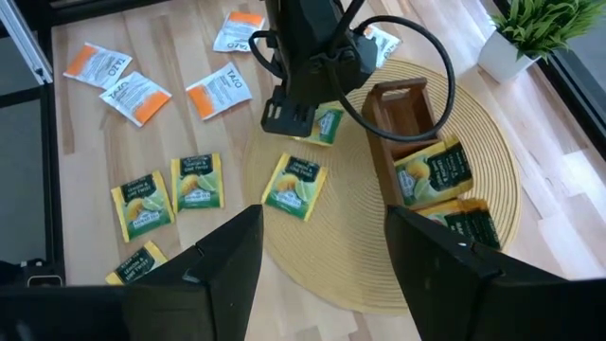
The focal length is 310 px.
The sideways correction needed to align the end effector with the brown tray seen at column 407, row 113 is 0.129 m right.
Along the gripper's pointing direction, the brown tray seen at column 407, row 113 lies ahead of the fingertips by 0.312 m.
